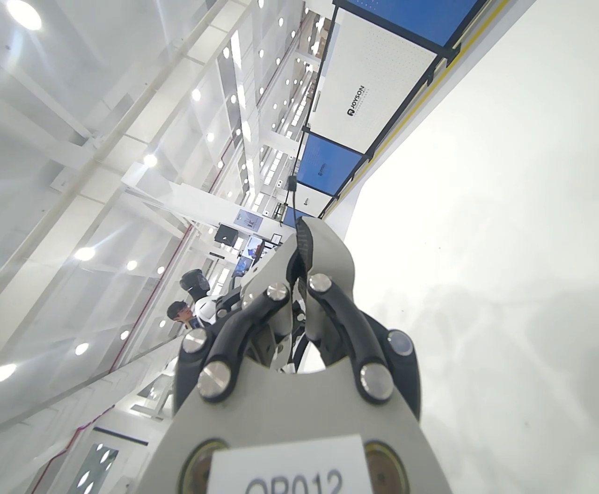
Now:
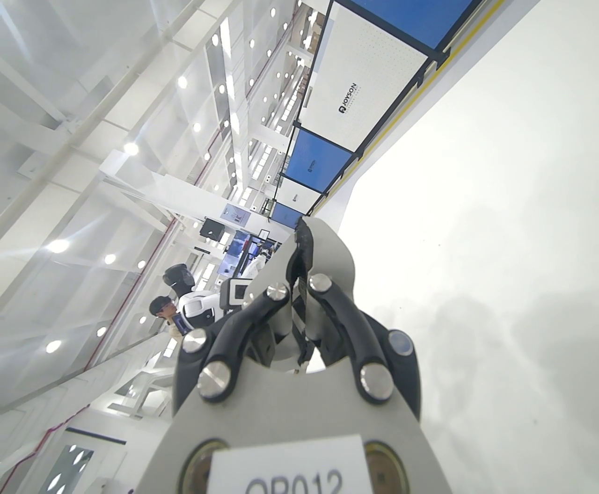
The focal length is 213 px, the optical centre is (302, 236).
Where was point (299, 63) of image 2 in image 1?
[308, 69]
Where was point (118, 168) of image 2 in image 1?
[138, 179]
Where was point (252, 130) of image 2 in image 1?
[263, 137]
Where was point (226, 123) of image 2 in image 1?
[238, 132]
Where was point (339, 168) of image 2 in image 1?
[349, 171]
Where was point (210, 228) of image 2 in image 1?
[224, 233]
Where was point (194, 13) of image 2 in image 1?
[206, 29]
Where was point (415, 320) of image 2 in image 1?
[415, 321]
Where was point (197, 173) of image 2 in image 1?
[211, 181]
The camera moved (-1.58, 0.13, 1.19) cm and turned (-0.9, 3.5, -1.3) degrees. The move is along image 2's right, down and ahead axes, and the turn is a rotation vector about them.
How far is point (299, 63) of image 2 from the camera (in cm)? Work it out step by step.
In image 1: (308, 69)
Lens distortion: small
Without the rotation = (308, 69) rotated by (0.9, -3.5, 1.3) degrees = (299, 64)
Parallax in y = 64 - 63 = 1 px, too small to triangulate
Estimated depth ≈ 693.7 cm
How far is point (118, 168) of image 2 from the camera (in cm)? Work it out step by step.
In image 1: (138, 179)
Lens distortion: small
Without the rotation = (138, 179) rotated by (0.9, -3.5, 1.3) degrees = (117, 168)
Parallax in x = 117 - 118 = -1 px, too small to triangulate
Estimated depth ≈ 394.7 cm
